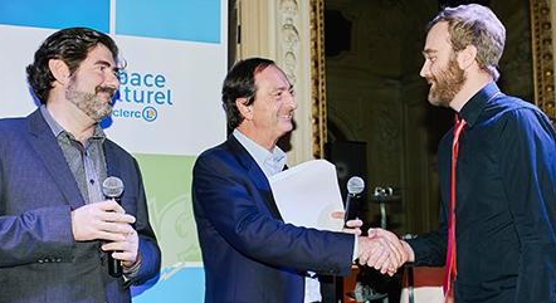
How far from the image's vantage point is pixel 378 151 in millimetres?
10575

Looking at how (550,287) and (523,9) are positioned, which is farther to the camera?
(523,9)

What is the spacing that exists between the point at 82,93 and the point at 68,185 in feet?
1.23

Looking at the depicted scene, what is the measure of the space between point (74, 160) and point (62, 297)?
1.57ft

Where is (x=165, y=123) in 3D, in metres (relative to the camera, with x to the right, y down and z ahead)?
(-0.51, -0.12, 3.12)

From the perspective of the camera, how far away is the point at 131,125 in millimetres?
3067

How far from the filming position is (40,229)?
6.65 feet

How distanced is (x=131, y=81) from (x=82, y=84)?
66 centimetres

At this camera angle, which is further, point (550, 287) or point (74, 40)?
point (74, 40)

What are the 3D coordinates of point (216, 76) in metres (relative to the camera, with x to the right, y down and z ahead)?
(-0.28, -0.35, 3.24)

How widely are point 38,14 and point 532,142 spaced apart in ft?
6.94

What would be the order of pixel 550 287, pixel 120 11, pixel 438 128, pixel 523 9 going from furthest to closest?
pixel 438 128
pixel 523 9
pixel 120 11
pixel 550 287

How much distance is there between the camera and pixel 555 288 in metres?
1.93

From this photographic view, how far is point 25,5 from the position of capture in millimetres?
2992

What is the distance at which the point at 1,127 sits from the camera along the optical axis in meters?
2.25

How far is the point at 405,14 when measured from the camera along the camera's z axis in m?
10.3

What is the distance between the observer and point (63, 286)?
2144 millimetres

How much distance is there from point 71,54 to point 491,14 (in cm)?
148

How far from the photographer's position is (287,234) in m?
2.36

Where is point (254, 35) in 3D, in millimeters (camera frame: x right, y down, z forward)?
(-135, -674, 4049)

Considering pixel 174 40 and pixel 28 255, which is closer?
pixel 28 255

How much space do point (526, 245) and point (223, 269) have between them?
3.58ft

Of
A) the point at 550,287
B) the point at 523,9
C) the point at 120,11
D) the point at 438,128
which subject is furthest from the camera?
the point at 438,128
